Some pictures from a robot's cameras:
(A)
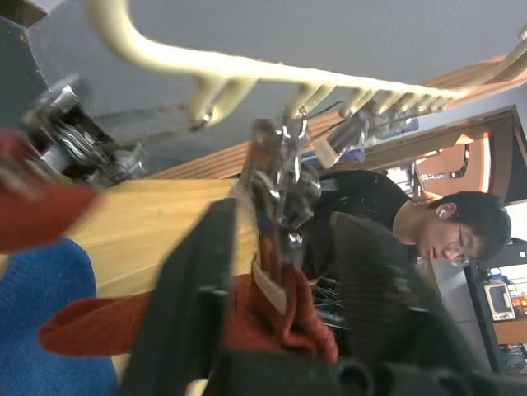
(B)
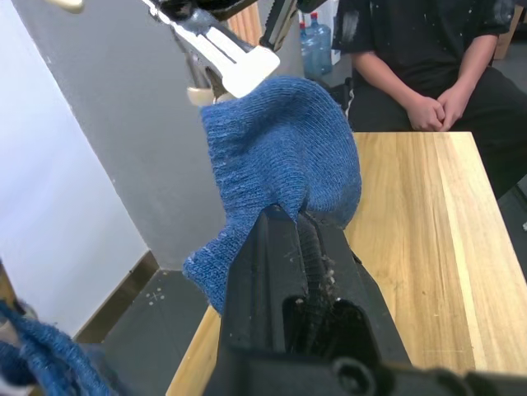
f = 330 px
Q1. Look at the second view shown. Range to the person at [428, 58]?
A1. 34.6 inches

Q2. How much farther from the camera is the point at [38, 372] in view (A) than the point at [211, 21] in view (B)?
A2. 5.0 inches

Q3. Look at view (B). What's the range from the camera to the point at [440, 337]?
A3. 10.6 inches

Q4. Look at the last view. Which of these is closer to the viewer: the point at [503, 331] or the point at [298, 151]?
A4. the point at [298, 151]

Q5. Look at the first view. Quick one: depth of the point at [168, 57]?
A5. 4.0 inches

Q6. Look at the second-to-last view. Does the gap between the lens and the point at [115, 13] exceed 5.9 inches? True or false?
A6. false

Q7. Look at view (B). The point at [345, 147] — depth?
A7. 4.5 inches

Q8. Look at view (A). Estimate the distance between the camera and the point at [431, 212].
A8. 35.3 inches

